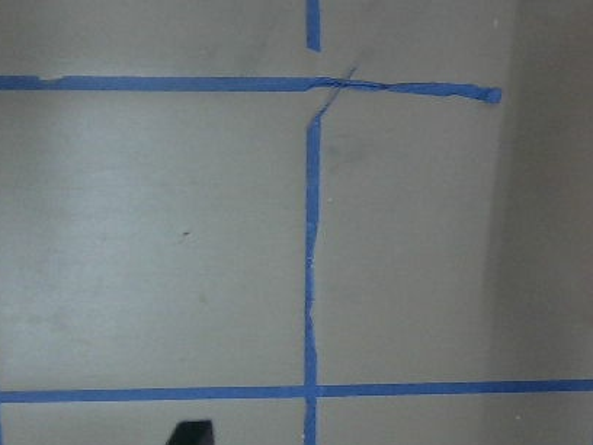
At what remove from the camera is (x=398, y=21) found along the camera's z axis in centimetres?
46.2

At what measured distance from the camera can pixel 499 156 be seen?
19.08 inches

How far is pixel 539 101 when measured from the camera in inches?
18.57

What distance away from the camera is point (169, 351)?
540 mm

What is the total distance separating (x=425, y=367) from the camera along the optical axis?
1.751ft

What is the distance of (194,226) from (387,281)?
0.151 metres

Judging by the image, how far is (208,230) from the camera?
51.1 centimetres

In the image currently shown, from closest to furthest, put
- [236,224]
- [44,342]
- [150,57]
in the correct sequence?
[150,57]
[236,224]
[44,342]

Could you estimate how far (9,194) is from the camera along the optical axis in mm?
510

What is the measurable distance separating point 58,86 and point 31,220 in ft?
0.333

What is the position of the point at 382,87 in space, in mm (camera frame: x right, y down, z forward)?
(62, -97, 475)

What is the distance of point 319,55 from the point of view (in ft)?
1.548

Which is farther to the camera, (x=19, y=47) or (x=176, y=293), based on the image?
(x=176, y=293)

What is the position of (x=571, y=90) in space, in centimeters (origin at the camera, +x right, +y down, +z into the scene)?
(20.0, -9.6, 46.8)

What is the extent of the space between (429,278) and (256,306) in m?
0.134

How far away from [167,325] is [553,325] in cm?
30.0

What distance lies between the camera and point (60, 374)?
549 mm

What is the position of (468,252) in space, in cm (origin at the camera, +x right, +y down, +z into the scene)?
(13.2, 2.3, 50.6)

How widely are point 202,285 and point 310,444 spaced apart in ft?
0.520

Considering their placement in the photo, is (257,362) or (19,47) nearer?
(19,47)

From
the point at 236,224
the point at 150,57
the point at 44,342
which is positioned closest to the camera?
the point at 150,57

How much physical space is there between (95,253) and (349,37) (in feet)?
0.809
